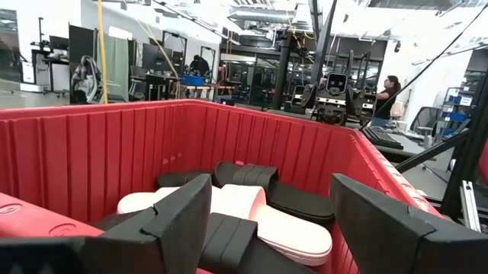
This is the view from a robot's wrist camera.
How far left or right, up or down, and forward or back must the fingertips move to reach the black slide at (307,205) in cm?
11 to the right, 23 down, 31 forward
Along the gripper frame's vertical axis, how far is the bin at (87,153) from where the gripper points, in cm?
9 down
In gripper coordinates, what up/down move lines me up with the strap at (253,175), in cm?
18 down
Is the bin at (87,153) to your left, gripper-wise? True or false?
True.
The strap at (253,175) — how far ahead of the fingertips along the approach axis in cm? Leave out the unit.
34
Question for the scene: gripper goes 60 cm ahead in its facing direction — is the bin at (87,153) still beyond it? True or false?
False.
